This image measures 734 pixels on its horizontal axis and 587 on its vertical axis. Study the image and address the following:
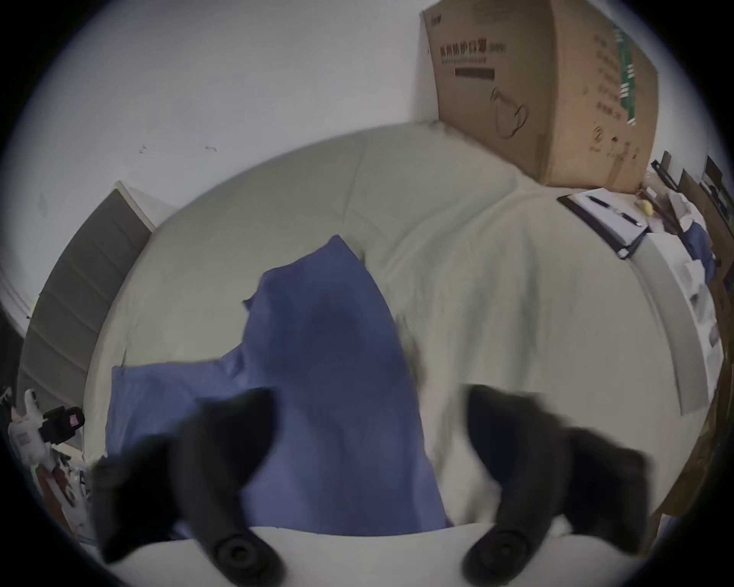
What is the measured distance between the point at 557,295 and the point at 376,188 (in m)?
0.326

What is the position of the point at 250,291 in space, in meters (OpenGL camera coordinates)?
(-0.162, 0.004, -0.276)

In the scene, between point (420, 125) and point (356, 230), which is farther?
point (420, 125)

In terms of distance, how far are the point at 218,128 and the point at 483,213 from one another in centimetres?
95.5

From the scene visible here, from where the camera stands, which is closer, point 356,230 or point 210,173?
point 356,230

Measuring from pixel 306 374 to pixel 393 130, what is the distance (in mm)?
750

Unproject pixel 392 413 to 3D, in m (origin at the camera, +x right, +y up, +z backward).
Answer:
(0.022, -0.103, -0.169)

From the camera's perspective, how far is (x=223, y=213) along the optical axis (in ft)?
1.573

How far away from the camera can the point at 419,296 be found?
21.8cm

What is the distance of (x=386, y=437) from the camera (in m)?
0.160

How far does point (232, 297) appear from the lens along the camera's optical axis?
278mm

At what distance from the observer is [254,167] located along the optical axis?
68.2cm

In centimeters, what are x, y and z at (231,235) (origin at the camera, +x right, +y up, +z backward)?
(-28.0, 12.1, -38.6)

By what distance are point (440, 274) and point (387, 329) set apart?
0.085 meters

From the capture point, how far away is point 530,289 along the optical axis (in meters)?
0.195

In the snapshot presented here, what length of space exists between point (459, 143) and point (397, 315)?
0.528m

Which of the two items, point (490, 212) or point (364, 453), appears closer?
point (364, 453)

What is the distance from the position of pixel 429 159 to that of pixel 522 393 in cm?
46.1

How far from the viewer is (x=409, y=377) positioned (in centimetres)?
17.4

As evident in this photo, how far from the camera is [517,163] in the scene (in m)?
0.357

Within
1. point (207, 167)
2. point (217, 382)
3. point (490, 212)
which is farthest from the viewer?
point (207, 167)

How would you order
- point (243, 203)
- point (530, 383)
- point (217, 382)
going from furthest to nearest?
point (243, 203) > point (217, 382) > point (530, 383)

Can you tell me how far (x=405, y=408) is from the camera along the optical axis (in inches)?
6.44
